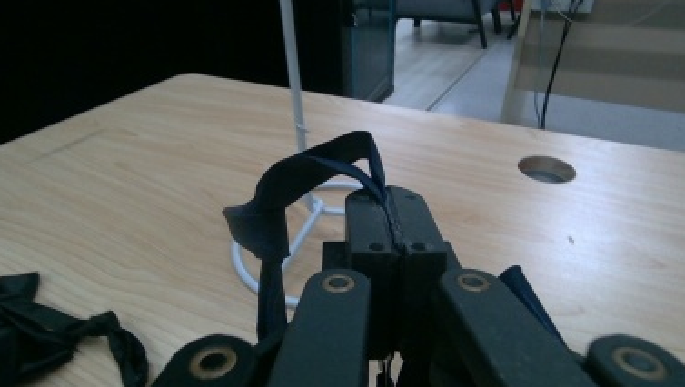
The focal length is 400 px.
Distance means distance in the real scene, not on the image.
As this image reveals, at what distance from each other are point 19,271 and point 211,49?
4.234ft

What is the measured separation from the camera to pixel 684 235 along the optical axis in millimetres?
278

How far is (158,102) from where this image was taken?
0.540 metres

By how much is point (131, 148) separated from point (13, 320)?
0.804ft

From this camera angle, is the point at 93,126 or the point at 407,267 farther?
the point at 93,126

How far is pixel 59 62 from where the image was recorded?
104.2 cm

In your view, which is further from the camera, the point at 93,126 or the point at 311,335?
the point at 93,126

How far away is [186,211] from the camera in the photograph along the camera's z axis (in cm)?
33.0

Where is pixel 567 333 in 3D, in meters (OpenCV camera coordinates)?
(0.127, 0.079, 0.217)

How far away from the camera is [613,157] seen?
1.221 feet

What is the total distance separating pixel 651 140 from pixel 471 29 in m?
2.132

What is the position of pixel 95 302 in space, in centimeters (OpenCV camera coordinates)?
(-15.9, 7.0, 25.4)

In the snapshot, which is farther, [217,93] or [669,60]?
[669,60]

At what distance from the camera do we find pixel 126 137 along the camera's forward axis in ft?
1.490

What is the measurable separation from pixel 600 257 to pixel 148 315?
0.979 ft

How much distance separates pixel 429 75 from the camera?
8.313 feet

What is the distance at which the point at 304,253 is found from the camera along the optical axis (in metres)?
0.282
